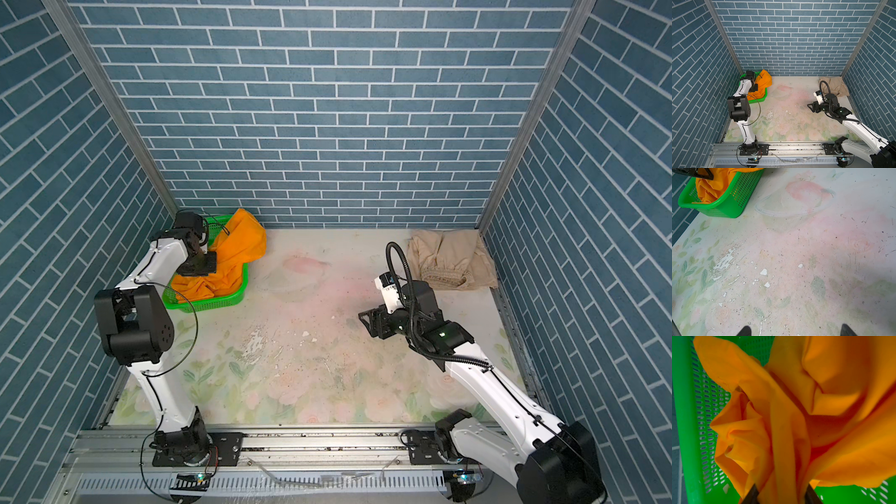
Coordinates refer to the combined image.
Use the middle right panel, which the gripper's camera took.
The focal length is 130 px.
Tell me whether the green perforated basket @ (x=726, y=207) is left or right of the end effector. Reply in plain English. To line up with the green perforated basket @ (x=726, y=207), the gripper must shift left.
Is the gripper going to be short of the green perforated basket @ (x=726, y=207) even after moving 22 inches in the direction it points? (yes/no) no
